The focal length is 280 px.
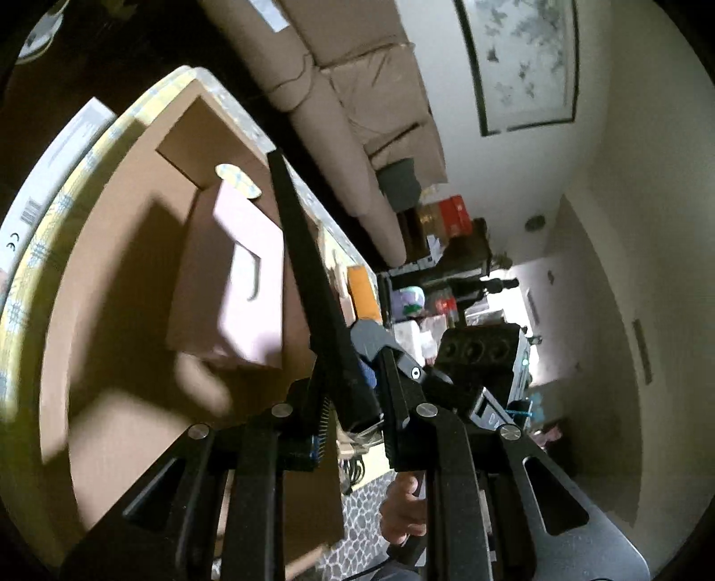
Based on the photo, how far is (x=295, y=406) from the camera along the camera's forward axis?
8.2 cm

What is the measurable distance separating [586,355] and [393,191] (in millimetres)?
3357

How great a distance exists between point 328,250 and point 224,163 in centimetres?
33.1

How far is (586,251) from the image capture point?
2.337 m

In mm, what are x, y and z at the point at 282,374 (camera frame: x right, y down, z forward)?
(-70, 82, 252)

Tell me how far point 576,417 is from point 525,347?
15.029 feet

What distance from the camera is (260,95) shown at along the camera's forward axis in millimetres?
685

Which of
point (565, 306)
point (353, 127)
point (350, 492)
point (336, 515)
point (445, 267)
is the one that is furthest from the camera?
point (565, 306)

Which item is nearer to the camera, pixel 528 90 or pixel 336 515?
pixel 336 515

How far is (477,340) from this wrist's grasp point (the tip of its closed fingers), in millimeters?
124

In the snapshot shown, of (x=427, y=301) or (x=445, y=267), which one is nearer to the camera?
(x=427, y=301)

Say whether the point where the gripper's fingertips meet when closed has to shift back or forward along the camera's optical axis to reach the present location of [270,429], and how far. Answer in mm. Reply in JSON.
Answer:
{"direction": "back", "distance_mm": 60}

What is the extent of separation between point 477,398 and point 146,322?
21.7 centimetres

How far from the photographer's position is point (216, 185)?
0.223 meters

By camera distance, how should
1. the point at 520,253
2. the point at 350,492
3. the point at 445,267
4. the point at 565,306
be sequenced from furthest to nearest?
the point at 520,253 → the point at 565,306 → the point at 445,267 → the point at 350,492

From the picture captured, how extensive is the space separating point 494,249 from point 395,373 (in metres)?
3.789

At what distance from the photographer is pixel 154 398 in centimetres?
14.7

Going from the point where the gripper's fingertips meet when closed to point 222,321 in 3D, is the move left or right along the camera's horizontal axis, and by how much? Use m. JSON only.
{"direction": "left", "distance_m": 0.100}

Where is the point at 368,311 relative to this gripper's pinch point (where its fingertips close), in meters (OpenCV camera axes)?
(0.022, 0.003, 0.331)

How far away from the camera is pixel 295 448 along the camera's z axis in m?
0.068

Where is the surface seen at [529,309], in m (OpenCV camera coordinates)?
(2.846, 0.326, 3.872)

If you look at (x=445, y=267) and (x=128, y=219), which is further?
(x=445, y=267)

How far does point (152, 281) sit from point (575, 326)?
4.185 m

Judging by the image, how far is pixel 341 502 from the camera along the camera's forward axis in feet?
0.615

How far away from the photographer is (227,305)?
0.657 ft

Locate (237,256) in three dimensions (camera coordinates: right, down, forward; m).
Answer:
(-0.104, -0.029, 0.228)

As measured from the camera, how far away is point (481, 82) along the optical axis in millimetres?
1321
